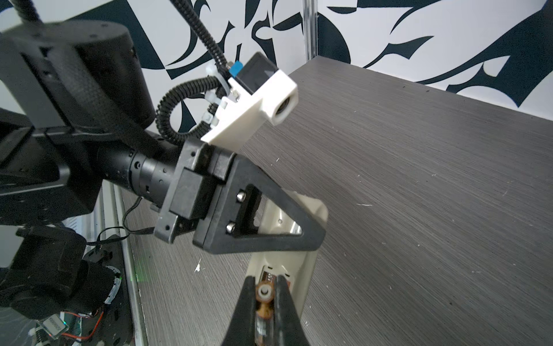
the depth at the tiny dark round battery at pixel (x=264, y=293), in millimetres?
87mm
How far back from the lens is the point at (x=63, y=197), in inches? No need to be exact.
6in
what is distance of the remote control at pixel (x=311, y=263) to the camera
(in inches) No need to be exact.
6in
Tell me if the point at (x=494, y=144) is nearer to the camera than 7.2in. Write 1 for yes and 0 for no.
0
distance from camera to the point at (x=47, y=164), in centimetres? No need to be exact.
14cm
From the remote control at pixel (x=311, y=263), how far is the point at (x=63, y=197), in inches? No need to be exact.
8in
